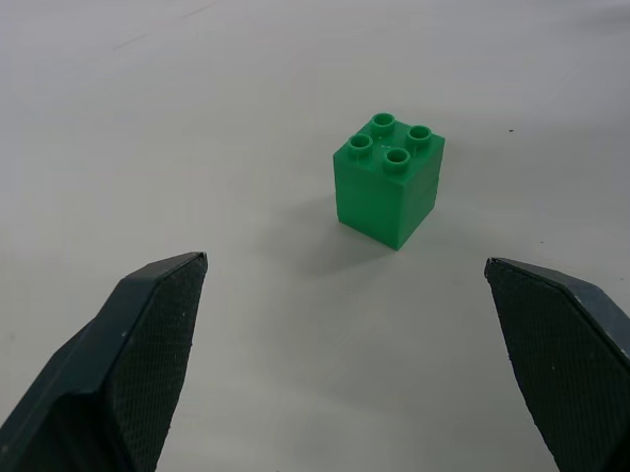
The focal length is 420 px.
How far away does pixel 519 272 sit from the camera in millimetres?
90

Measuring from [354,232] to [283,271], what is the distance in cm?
3.8

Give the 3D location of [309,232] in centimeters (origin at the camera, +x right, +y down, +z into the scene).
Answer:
(-0.2, -0.1, 19.1)

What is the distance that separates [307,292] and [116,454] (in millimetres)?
110

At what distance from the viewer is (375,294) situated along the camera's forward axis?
6.46 inches

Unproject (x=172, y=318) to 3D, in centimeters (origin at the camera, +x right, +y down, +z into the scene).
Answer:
(-2.7, 1.5, 7.9)

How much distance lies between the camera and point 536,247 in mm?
168

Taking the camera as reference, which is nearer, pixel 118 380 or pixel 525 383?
pixel 118 380

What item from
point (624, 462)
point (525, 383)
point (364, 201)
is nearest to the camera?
point (624, 462)

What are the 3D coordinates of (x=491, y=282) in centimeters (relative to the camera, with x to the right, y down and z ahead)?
(4.3, 1.2, 10.2)

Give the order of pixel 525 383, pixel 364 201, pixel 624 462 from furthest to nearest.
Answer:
pixel 364 201
pixel 525 383
pixel 624 462

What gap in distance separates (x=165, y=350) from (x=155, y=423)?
0.01m

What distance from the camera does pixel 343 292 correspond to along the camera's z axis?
0.546ft

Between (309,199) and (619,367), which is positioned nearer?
(619,367)

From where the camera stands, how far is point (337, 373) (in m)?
0.14

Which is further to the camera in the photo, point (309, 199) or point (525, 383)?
point (309, 199)

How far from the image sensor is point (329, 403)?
0.13 m

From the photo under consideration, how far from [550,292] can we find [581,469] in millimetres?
29

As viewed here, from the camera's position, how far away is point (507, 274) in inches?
3.71

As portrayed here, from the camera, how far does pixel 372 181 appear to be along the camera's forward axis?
0.16 m

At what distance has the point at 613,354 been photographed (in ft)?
0.20

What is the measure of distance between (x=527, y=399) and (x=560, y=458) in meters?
0.01

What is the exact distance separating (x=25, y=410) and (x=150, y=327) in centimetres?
2.0
